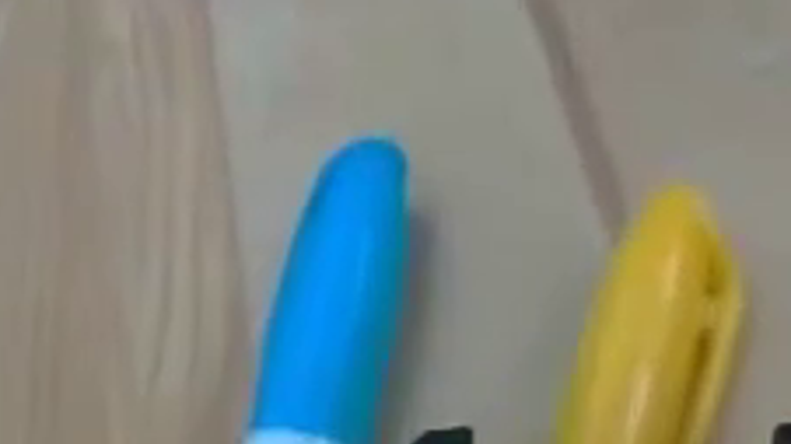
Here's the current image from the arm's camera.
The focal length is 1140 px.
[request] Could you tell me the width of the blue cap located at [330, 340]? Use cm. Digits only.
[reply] 1.3
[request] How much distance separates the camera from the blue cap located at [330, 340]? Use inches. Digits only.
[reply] 4.7
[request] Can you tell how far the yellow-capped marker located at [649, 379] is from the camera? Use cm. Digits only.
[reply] 11.1
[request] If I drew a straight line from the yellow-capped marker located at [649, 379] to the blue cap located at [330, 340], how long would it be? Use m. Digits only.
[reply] 0.034
